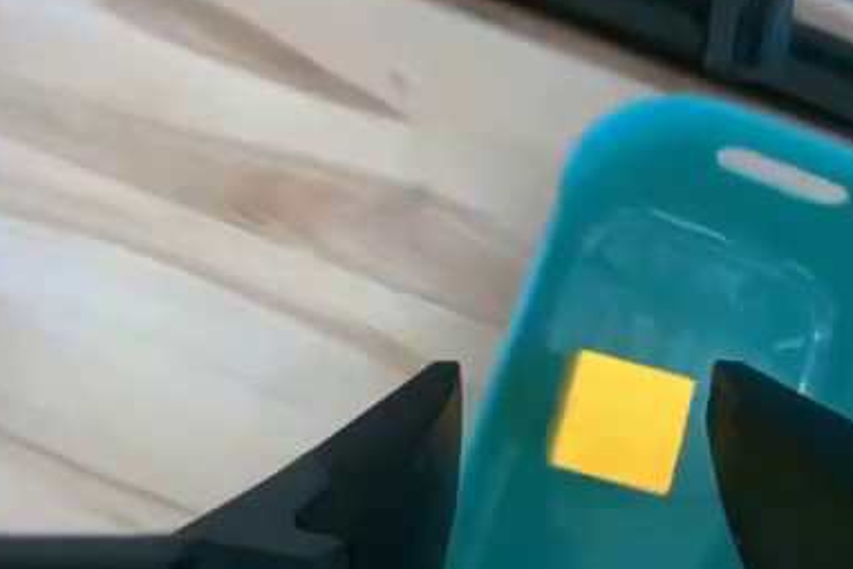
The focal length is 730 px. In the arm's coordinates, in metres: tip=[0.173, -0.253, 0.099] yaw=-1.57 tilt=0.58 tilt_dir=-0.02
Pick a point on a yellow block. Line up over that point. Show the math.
Yellow block: at (616, 435)
Where the gripper would land: (560, 412)
Offset right in the picture ≈ 0.014 m
Offset up in the picture ≈ -0.006 m
Picture right, in the arm's axes = (cos(yaw), sin(yaw)) = (cos(-1.57), sin(-1.57)) = (0.001, -1.000)
Picture up, in the arm's axes = (-sin(yaw), cos(yaw)) = (1.000, 0.001)
Move = offset right × picture right + offset up × picture up = 0.014 × (0.001, -1.000) + (-0.006) × (1.000, 0.001) = (-0.006, -0.014) m
Target = tip + move = (0.173, -0.253) + (-0.006, -0.014) = (0.167, -0.267) m
Length of the move = √((-0.006)² + (-0.014)²) = 0.015 m
Already lined up (within 0.02 m)? 0.015 < 0.02, so yes
